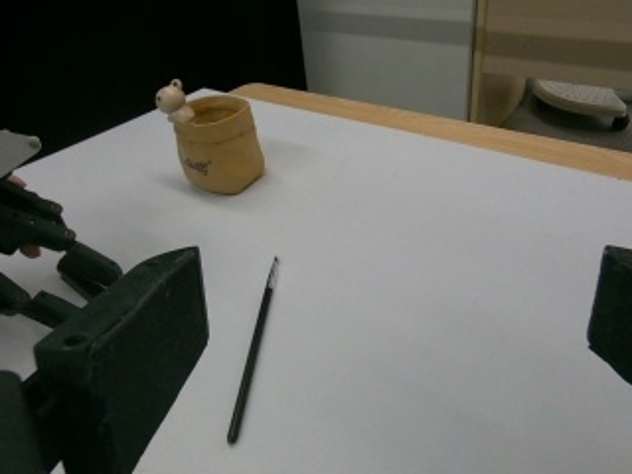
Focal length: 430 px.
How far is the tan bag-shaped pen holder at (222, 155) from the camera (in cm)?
43.9
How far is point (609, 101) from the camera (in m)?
1.670
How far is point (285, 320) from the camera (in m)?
0.292
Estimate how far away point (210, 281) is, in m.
0.331
